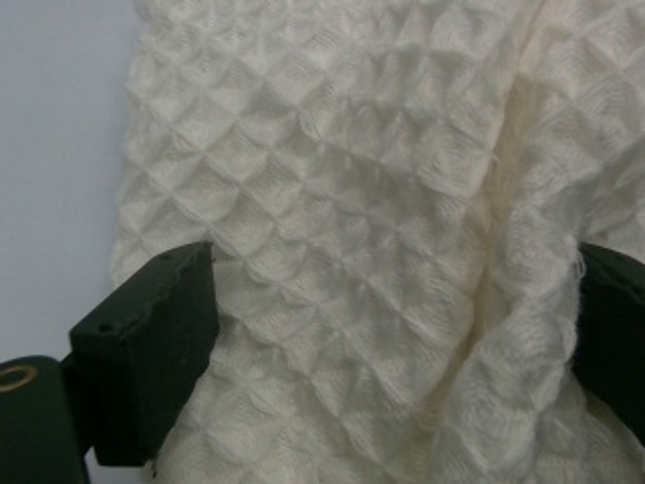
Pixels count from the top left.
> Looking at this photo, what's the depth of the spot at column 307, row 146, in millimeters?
106
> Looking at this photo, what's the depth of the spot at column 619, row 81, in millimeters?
67
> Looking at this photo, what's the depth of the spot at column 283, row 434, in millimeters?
90
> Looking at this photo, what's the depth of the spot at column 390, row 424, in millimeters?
80
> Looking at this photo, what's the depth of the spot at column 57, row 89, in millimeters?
139
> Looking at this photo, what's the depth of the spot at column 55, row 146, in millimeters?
131
